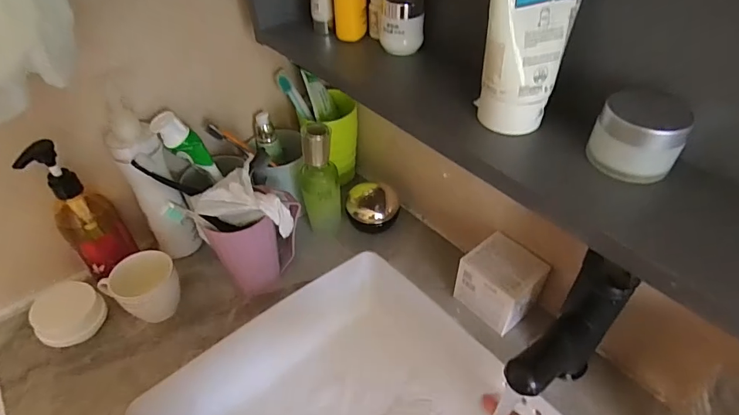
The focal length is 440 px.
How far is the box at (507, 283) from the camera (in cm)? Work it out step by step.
Edges: (466, 253), (531, 307)
True size ≈ 9.1 cm
Size in pixels = √((531 − 466)² + (307 − 253)²) = 85 px
Distance from the camera = focal length × true size / size in pixels = 440 × 9.1 / 85 = 47.1 cm
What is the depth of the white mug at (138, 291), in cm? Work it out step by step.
Edges: (97, 287), (180, 287)
True size ≈ 9.3 cm
Size in pixels = 180 − 97 = 83 px
Distance from the camera = focal length × true size / size in pixels = 440 × 9.3 / 83 = 49.3 cm
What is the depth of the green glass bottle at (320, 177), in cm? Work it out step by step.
Edges: (310, 122), (327, 233)
True size ≈ 13.8 cm
Size in pixels = √((327 − 310)² + (233 − 122)²) = 112 px
Distance from the camera = focal length × true size / size in pixels = 440 × 13.8 / 112 = 54.2 cm
